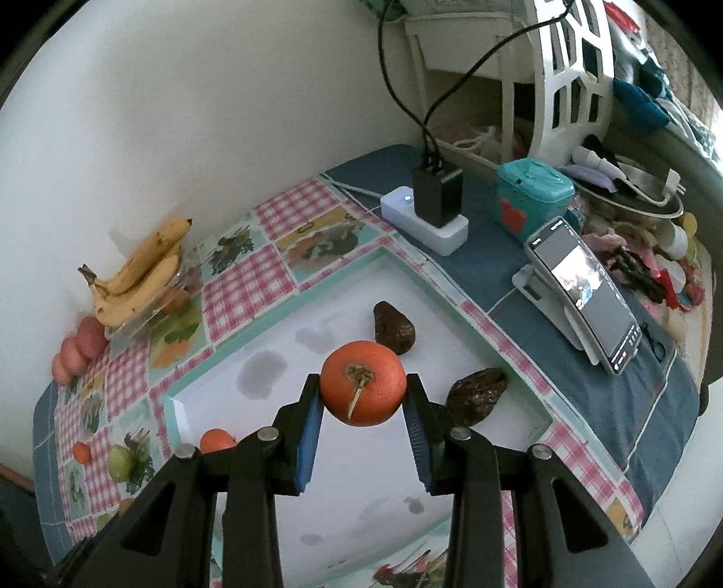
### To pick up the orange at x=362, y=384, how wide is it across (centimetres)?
I'd put it at 3.4 cm.

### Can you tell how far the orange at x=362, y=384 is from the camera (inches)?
The orange at x=362, y=384 sits about 4.0 in away.

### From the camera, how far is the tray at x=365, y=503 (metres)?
0.181 m or so.

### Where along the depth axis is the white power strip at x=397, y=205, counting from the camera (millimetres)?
328 mm or so.

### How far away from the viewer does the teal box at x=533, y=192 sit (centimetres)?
Depth: 22.9 cm.

